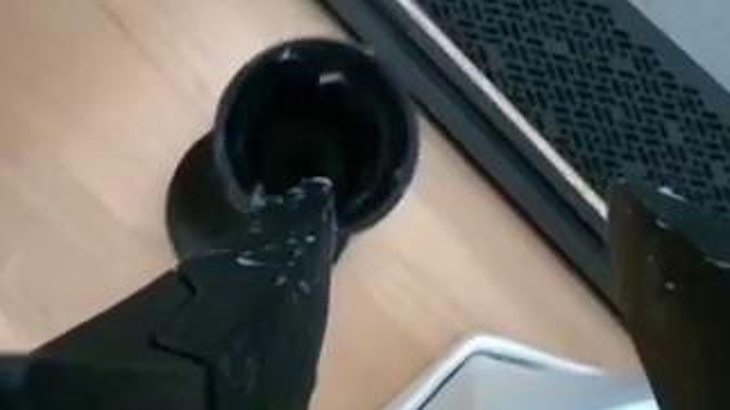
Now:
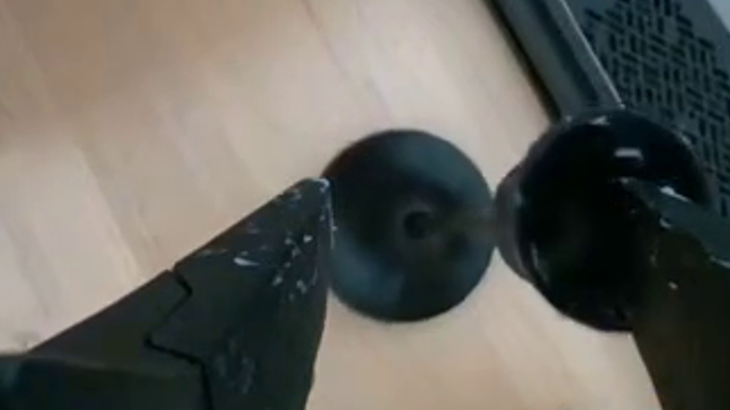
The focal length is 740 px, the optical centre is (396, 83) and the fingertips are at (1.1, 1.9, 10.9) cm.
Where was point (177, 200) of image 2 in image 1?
[37, 246]
